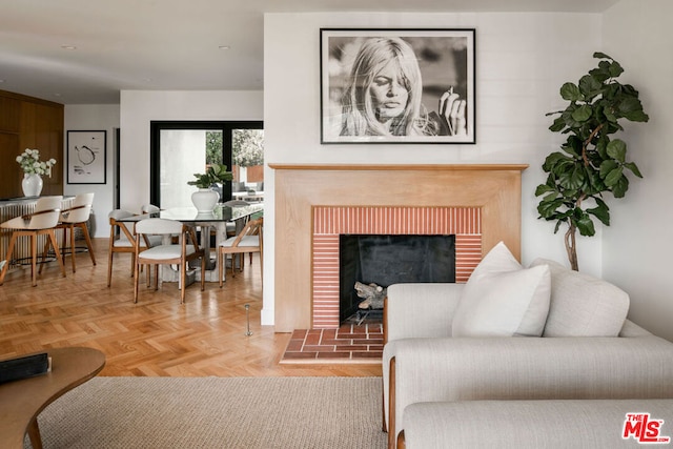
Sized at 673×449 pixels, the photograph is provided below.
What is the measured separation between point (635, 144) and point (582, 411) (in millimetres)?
3042

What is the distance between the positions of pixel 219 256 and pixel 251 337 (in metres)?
1.70

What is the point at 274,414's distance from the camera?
8.22 feet

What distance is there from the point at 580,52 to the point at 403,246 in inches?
78.9

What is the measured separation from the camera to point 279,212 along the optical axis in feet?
13.0

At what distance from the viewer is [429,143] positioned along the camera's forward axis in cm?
399

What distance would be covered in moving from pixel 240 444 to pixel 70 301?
11.0 feet

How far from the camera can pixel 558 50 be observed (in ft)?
13.1

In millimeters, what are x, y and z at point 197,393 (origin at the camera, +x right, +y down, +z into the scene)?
(-732, 889, 2756)

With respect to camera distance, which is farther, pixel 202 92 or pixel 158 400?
pixel 202 92

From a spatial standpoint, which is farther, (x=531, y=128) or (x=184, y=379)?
(x=531, y=128)

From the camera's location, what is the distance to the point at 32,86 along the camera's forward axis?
7.49 m

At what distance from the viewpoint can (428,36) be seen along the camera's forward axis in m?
3.96

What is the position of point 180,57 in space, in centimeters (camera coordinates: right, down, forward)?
(-171, -183, 575)

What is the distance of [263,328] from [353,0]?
252 cm

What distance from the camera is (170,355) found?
338cm

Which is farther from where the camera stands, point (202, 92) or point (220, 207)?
point (202, 92)

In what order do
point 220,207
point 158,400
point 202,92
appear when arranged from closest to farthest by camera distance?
point 158,400, point 220,207, point 202,92

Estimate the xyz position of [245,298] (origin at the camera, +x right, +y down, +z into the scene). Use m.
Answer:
(-0.87, 0.71, 5.03)

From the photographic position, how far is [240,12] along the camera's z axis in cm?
408

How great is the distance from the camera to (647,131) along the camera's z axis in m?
3.41

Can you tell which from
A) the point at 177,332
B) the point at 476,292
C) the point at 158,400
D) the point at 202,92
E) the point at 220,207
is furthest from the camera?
the point at 202,92

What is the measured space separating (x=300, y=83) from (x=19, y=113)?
6.27 meters
